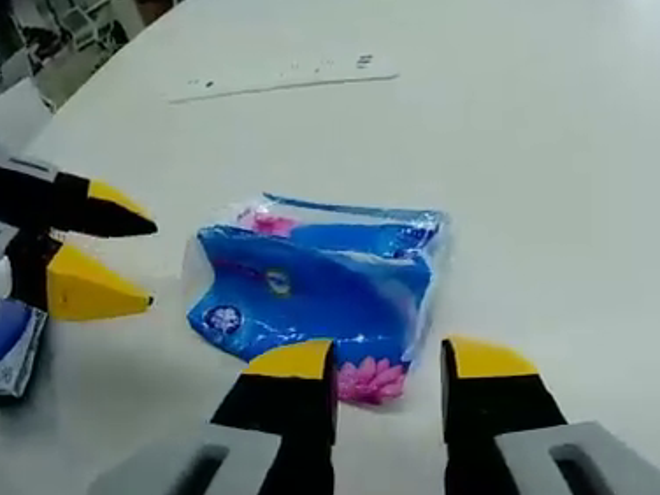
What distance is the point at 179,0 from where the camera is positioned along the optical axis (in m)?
2.33

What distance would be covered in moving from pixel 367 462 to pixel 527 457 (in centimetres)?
11.0

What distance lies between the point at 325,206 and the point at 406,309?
10.0 centimetres

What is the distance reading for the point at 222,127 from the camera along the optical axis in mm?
338

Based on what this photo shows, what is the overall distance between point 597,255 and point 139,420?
11.06 inches

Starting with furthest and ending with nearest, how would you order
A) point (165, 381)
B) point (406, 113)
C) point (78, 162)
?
1. point (78, 162)
2. point (406, 113)
3. point (165, 381)

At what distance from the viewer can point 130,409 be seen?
0.635ft

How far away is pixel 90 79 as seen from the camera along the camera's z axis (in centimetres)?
66.2

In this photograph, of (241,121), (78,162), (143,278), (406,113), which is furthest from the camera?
(78,162)

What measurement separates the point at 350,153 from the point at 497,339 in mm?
167

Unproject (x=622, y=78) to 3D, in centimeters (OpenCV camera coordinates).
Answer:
(25.7, -13.9, 22.5)

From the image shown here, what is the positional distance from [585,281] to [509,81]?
0.629 ft

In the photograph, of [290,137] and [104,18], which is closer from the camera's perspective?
[290,137]

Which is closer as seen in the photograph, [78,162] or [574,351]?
[574,351]

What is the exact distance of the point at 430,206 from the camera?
218 mm

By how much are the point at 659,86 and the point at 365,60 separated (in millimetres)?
293

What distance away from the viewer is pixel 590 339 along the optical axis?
143mm

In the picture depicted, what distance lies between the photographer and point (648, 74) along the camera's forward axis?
0.711 ft

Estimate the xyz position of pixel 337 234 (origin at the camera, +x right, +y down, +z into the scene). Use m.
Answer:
(0.005, -0.008, 0.217)

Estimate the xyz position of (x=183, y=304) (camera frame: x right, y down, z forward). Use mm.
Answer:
(-96, 40, 229)

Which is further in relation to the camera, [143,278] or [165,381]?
[143,278]

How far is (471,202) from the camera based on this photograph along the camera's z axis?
210mm

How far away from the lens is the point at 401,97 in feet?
0.94
